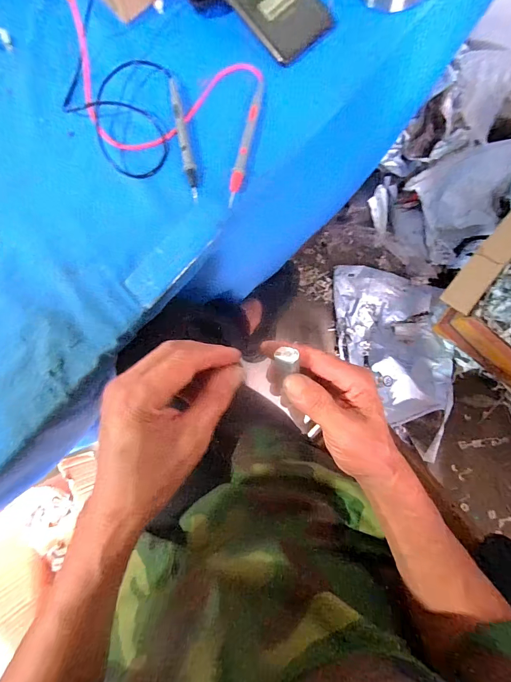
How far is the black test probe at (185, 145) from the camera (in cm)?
38.0
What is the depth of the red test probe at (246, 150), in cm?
37.3
